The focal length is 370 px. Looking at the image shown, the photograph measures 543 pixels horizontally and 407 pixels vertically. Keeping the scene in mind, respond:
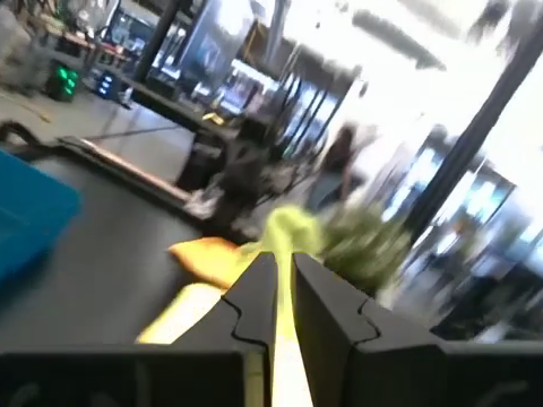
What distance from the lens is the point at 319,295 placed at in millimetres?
77

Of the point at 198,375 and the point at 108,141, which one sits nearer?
the point at 198,375

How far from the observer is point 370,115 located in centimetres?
303.7

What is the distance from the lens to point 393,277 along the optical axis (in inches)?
25.14

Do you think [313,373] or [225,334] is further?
[313,373]

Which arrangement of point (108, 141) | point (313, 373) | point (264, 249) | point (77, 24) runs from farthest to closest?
point (77, 24) → point (108, 141) → point (264, 249) → point (313, 373)

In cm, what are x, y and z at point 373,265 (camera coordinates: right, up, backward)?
(16.9, -10.3, -61.8)

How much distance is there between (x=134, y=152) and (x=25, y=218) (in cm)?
326.7

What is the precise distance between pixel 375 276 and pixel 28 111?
12.341 ft

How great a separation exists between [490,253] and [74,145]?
3860 mm

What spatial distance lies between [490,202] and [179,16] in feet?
10.999

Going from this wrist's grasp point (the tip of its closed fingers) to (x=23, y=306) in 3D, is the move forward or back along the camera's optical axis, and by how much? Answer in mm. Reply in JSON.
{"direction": "forward", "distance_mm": 210}

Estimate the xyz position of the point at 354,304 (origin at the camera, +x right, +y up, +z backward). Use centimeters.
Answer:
(1.6, -2.0, -7.2)

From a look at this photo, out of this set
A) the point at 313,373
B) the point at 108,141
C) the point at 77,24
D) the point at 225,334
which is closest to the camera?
the point at 225,334

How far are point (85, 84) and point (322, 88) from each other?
3024 mm

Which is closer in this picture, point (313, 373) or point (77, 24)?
point (313, 373)

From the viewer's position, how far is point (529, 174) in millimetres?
3276

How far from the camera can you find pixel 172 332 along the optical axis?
39.3cm

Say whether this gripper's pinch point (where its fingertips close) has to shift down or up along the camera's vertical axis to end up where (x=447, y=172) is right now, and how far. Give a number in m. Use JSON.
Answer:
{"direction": "up", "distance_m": 0.081}

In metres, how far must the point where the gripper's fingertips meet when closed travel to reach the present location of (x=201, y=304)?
0.376

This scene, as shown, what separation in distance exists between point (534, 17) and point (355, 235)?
0.513m

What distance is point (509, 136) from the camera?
3.206 m

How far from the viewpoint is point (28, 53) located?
3702mm

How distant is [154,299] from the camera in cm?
44.1

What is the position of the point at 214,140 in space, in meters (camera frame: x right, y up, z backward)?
(-0.099, 0.108, -0.629)

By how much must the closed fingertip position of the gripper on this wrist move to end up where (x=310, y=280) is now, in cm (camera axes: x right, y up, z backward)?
(0.5, 0.2, 2.4)

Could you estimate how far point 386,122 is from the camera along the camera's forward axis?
9.960ft
